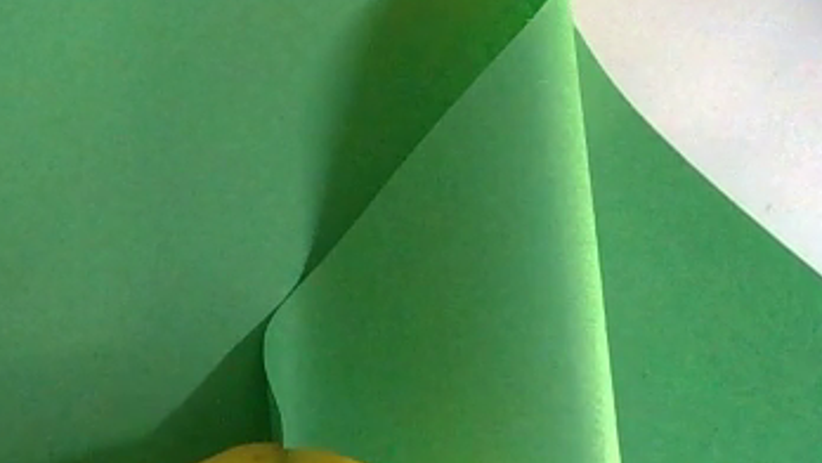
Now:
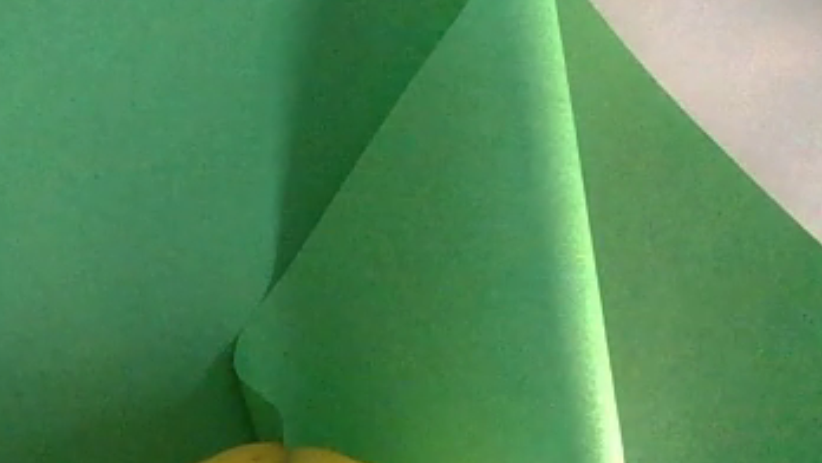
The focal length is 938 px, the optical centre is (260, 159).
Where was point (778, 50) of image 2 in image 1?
[759, 12]
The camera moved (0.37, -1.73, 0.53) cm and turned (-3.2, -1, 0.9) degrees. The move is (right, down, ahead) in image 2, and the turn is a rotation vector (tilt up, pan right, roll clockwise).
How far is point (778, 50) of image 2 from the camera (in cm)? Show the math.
Same point in image 1: (759, 12)
Lens distortion: small
Without the rotation = (759, 12) rotated by (3.2, 1, -0.9) degrees = (783, -52)
Disparity in y = -52 - 50 = -102 px
Pixels from centre = -52 - 159 = -211 px
Depth = (focal length * move down - pixels from centre * move ahead) / disparity = (938 * (-1.73) - (-211) * 0.53) / (-102) = (-1622.74 - (-111.83)) / (-102) = -1510.91 / (-102) = 14.8 cm
